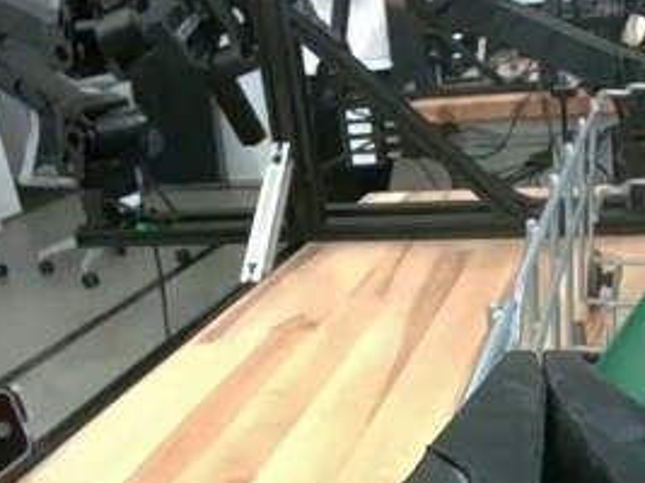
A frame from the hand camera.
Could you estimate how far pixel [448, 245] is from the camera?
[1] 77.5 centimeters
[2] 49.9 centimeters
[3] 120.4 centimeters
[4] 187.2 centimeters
[1] 77.5 centimeters
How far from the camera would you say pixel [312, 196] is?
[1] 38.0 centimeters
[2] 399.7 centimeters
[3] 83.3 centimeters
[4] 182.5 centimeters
[3] 83.3 centimeters
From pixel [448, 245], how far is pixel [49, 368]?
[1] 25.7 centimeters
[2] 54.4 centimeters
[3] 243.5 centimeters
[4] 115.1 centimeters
[3] 243.5 centimeters
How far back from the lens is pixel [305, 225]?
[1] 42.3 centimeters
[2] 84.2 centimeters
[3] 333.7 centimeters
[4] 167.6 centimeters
[2] 84.2 centimeters
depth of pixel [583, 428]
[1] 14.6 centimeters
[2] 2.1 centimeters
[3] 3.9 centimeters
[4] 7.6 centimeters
[4] 7.6 centimeters
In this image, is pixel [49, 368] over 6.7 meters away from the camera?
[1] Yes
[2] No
[2] No
